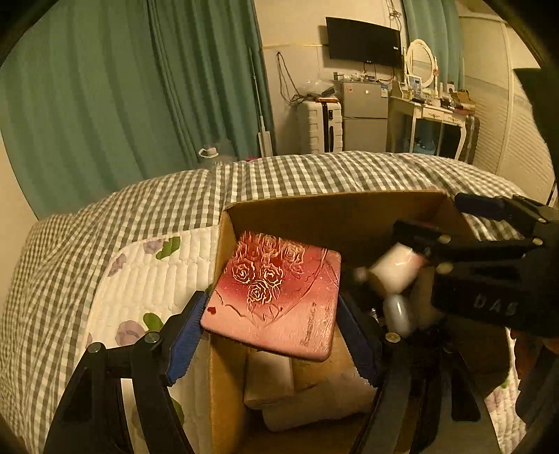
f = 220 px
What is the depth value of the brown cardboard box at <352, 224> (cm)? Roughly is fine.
19 cm.
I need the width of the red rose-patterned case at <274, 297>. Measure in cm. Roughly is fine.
6 cm.
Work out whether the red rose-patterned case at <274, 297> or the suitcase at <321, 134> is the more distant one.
The suitcase.
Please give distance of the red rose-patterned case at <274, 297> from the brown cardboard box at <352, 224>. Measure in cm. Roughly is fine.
12 cm.
